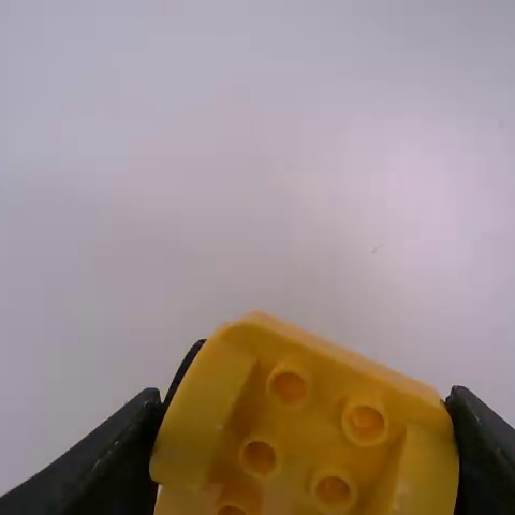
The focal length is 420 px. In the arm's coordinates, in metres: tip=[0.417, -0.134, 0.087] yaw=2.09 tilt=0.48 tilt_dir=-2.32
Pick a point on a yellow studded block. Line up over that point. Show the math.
Yellow studded block: at (306, 428)
Spot straight below the gripper: (295, 413)
Gap right in the picture ~ 0.004 m
Gap up in the picture ~ 0.001 m
Picture right, in the arm's axes = (cos(yaw), sin(yaw)) = (cos(2.09), sin(2.09)) = (-0.496, 0.868)
Picture up, in the arm's axes = (-sin(yaw), cos(yaw)) = (-0.868, -0.496)
Move = gap right * picture right + gap up * picture up = 0.004 * (-0.496, 0.868) + 0.001 * (-0.868, -0.496) = (-0.003, 0.003) m
Target = tip + move = (0.417, -0.134) + (-0.003, 0.003) = (0.414, -0.131) m
Length of the move = sqrt((-0.003)**2 + 0.003**2) = 0.004 m
Already lined up (within 0.02 m)? 0.004 < 0.02, so yes
